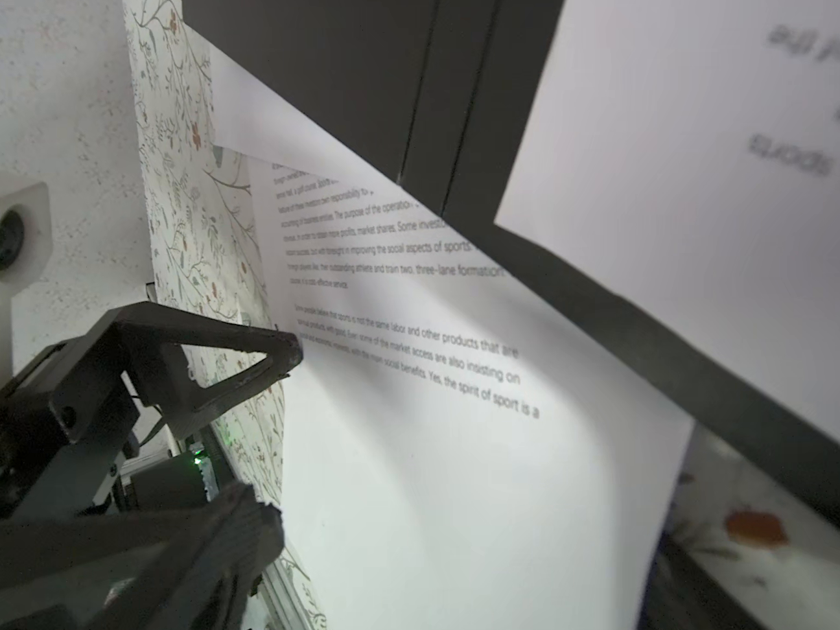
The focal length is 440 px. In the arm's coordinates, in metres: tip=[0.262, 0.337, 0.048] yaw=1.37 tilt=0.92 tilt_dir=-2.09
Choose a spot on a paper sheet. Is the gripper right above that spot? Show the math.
Paper sheet: at (785, 159)
Going straight down, the gripper lands at: (514, 450)
Offset right in the picture ≈ 0.047 m
Offset up in the picture ≈ 0.070 m
Picture right, in the arm's axes = (cos(yaw), sin(yaw)) = (cos(1.37), sin(1.37)) = (0.199, 0.980)
Picture up, in the arm's axes = (-sin(yaw), cos(yaw)) = (-0.980, 0.199)
Move = offset right × picture right + offset up × picture up = 0.047 × (0.199, 0.980) + 0.070 × (-0.980, 0.199) = (-0.059, 0.060) m
New position = tip + move = (0.262, 0.337) + (-0.059, 0.060) = (0.203, 0.397) m
Distance to move = √((-0.059)² + 0.060²) = 0.084 m
Lined up (within 0.02 m)? 0.084 ≥ 0.02, so no
